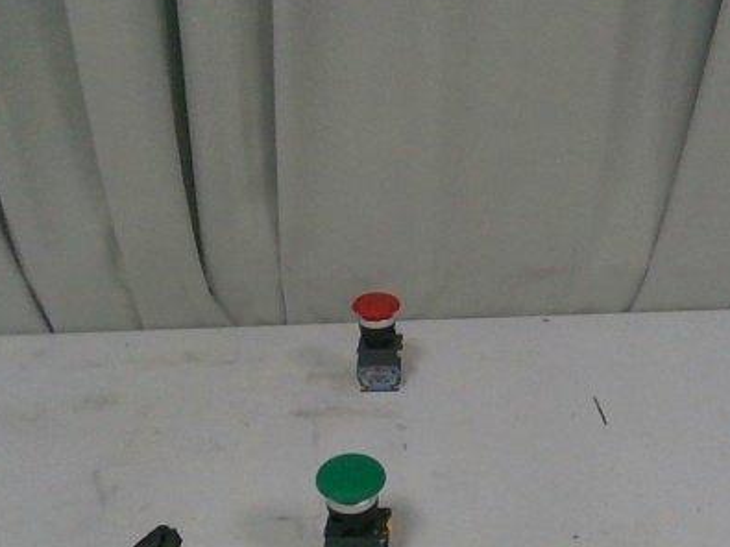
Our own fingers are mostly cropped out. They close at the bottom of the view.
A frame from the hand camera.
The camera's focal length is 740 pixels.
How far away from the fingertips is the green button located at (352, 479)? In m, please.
0.304 meters away.
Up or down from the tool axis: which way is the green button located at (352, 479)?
Move down.
